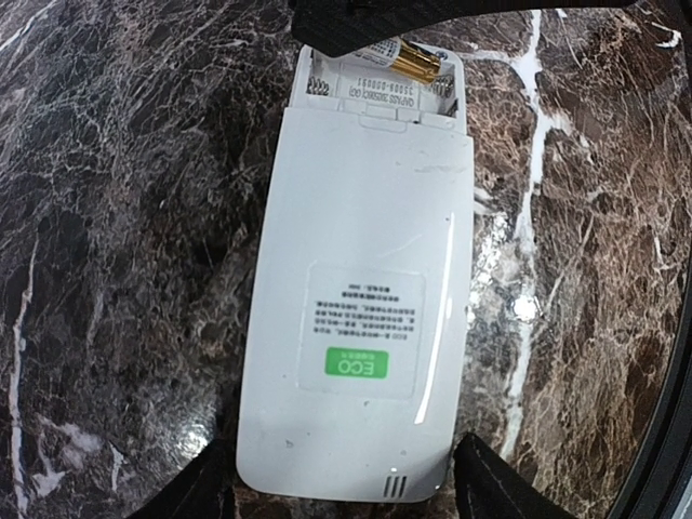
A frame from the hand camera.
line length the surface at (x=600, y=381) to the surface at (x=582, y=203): 2.6 in.
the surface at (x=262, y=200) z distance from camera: 4.2 in.
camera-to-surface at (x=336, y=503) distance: 3.8 in.
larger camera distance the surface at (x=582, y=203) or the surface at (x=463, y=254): The surface at (x=582, y=203).
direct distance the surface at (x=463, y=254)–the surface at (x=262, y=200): 2.3 in.
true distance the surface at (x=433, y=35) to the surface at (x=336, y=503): 6.6 in.
